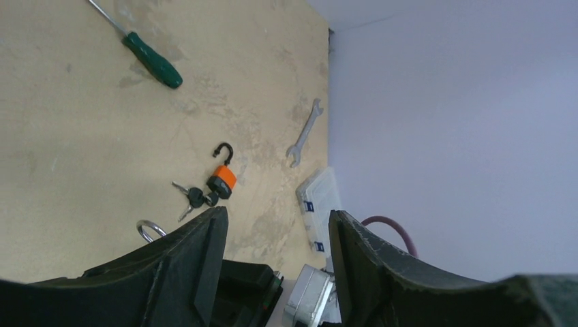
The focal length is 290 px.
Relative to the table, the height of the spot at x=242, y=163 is 0.0 inches.
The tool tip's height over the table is 11.7 inches.
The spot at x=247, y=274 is 7.9 inches above the table.
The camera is 15.2 inches above the table.
